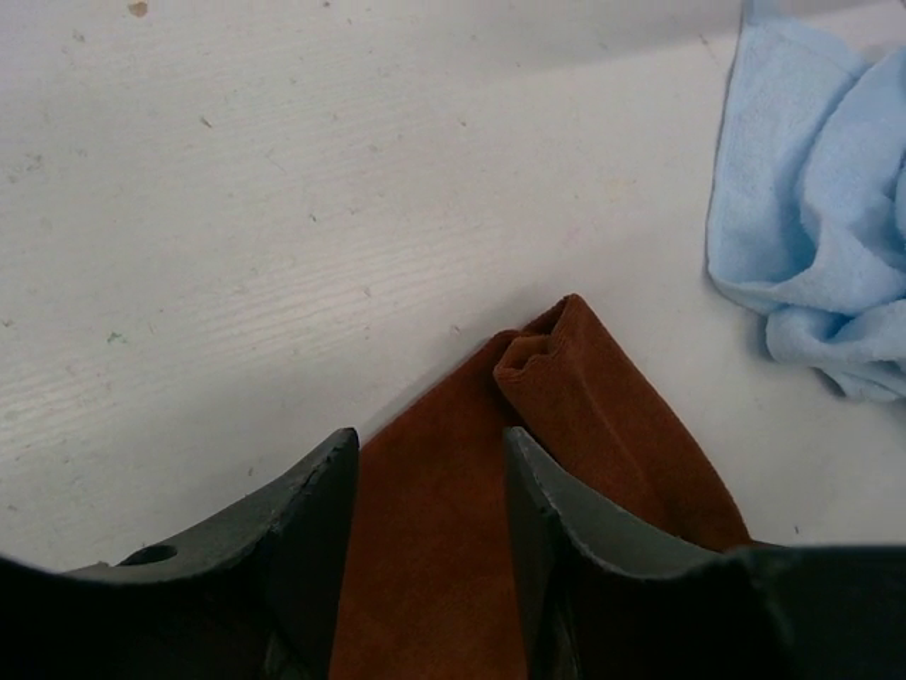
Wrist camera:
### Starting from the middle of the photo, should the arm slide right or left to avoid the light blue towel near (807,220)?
left

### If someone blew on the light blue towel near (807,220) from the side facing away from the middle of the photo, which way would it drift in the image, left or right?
left

